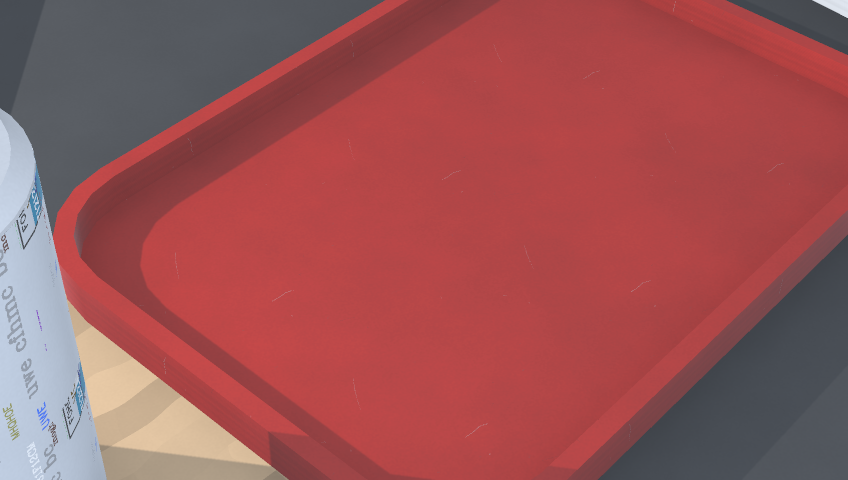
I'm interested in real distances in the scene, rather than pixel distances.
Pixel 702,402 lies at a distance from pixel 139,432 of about 0.157 metres.
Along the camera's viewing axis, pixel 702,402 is 0.401 metres out.
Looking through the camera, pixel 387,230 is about 0.445 metres away.
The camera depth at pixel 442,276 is 0.430 metres.
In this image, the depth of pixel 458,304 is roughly 0.422 metres.
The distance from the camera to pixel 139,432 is 0.388 metres.
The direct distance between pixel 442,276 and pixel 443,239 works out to 0.017 metres.
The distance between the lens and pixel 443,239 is 0.442 metres.
